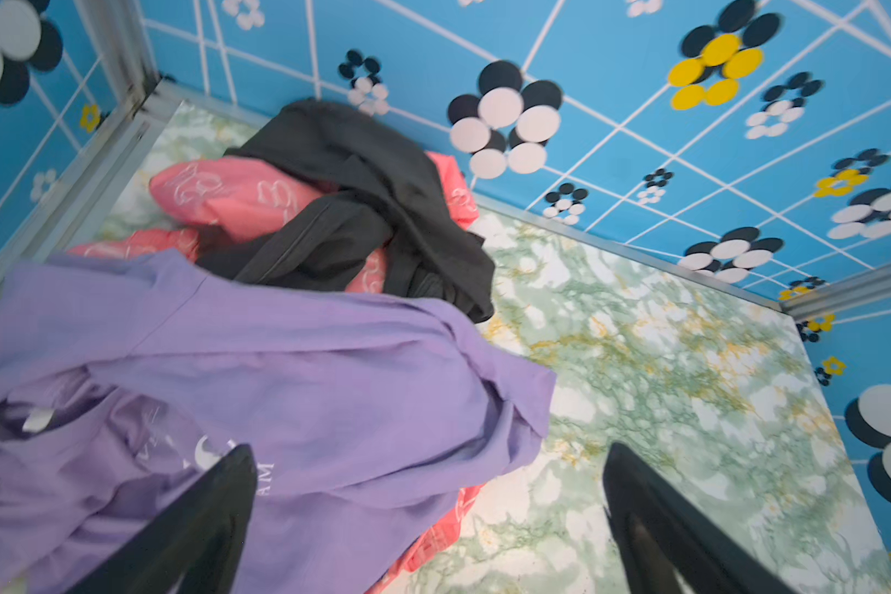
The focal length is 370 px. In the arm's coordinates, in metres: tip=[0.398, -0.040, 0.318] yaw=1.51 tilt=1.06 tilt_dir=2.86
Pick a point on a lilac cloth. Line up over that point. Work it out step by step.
Lilac cloth: at (381, 411)
Going straight down, the gripper lands at: (328, 485)
Error right in the picture ≈ 0.032 m
Error up in the picture ≈ 0.043 m
Picture right, in the arm's axes = (cos(yaw), sin(yaw)) = (cos(1.51), sin(1.51)) = (0.061, 0.998)
Picture up, in the arm's axes = (-sin(yaw), cos(yaw)) = (-0.998, 0.061)
Move = error right * picture right + error up * picture up = 0.032 * (0.061, 0.998) + 0.043 * (-0.998, 0.061) = (-0.041, 0.035) m
Goal = tip + move = (0.398, -0.040) + (-0.041, 0.035) = (0.357, -0.005) m
Length of the move = sqrt((-0.041)^2 + 0.035^2) = 0.054 m
Lined up before the move (within 0.02 m)? 0.054 >= 0.02, so no
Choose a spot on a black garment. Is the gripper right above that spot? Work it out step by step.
Black garment: at (323, 142)
Going straight down, the gripper lands at: (328, 485)
Error right in the picture ≈ -0.036 m
Error up in the picture ≈ 0.348 m
Picture right, in the arm's axes = (cos(yaw), sin(yaw)) = (cos(1.51), sin(1.51)) = (0.061, 0.998)
Picture up, in the arm's axes = (-sin(yaw), cos(yaw)) = (-0.998, 0.061)
Move = error right * picture right + error up * picture up = -0.036 * (0.061, 0.998) + 0.348 * (-0.998, 0.061) = (-0.349, -0.015) m
Goal = tip + move = (0.398, -0.040) + (-0.349, -0.015) = (0.049, -0.055) m
Length of the move = sqrt((-0.349)^2 + (-0.015)^2) = 0.349 m
Lined up (within 0.02 m)? 0.349 >= 0.02, so no
